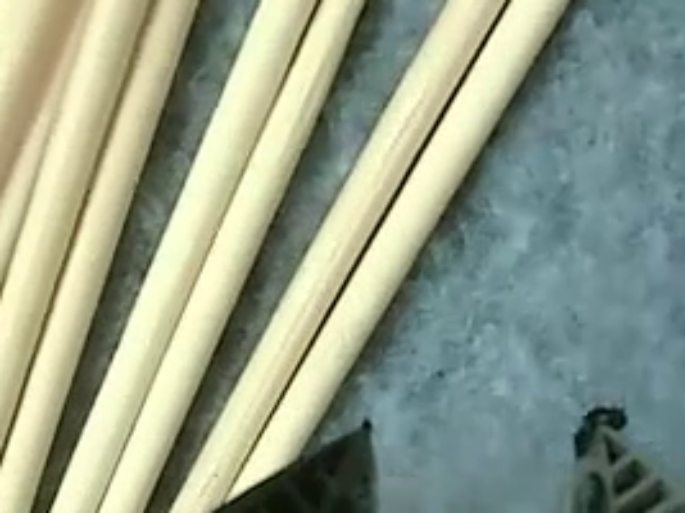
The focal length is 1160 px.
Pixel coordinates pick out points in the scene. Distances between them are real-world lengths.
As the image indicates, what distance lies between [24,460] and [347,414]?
43mm

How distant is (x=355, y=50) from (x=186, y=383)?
0.05 meters

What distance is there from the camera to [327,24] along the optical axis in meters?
0.13

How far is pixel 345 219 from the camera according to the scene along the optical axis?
139 millimetres

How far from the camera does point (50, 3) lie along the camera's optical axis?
12.9 cm

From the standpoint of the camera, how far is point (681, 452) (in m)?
0.14

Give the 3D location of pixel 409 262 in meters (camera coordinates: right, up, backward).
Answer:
(0.008, -0.001, -0.140)

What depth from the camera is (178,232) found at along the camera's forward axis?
142 millimetres

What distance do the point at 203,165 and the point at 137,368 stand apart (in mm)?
28

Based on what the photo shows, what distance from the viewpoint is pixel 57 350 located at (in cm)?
14.7

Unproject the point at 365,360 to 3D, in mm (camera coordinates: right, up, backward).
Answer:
(3, -13, -148)

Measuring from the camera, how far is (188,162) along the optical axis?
142 mm

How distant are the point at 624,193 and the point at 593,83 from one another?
14mm

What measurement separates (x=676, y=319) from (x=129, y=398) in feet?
0.23

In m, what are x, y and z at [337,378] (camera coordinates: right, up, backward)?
(-0.001, -0.015, -0.146)

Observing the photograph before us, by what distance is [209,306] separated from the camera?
144mm

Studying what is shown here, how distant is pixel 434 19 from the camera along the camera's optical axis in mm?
131

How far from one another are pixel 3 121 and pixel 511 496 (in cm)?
7.9
